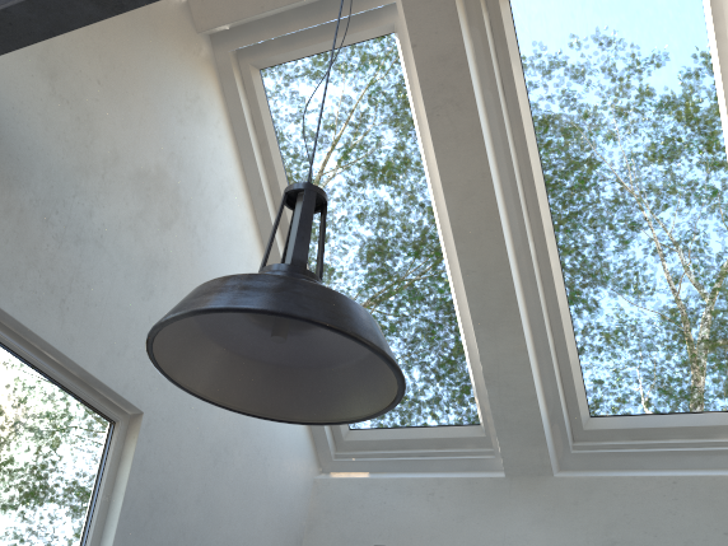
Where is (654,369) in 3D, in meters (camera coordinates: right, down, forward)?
(1.00, 0.35, 4.24)

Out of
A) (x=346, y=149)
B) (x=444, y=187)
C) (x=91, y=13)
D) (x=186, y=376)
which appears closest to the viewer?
(x=186, y=376)

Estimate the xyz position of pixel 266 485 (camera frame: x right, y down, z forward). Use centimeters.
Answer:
(-38, 84, 440)

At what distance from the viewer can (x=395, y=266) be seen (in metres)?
4.52

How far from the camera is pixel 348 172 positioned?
4.48 metres

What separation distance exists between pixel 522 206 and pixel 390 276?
2.07 ft

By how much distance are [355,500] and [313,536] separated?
0.75 feet

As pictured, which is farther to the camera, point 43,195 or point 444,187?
point 444,187

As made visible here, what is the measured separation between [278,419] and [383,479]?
266 centimetres

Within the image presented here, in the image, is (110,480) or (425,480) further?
(425,480)

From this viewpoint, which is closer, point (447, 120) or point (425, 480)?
point (447, 120)

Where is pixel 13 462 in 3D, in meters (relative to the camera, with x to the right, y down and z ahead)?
(-1.06, 0.58, 3.25)

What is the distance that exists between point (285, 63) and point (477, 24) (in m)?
0.79

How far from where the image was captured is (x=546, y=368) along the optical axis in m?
4.29

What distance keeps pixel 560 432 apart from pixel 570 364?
26cm

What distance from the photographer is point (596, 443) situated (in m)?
4.34

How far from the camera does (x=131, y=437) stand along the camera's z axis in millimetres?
3718

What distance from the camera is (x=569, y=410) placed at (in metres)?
4.37

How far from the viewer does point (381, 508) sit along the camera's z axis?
14.9ft

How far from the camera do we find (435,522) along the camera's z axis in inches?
174

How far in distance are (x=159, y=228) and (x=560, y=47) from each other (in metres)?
1.48

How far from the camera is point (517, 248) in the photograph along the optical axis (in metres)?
4.21

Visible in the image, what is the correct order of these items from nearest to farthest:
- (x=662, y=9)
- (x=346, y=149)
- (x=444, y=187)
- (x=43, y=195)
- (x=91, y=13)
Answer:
1. (x=91, y=13)
2. (x=43, y=195)
3. (x=662, y=9)
4. (x=444, y=187)
5. (x=346, y=149)
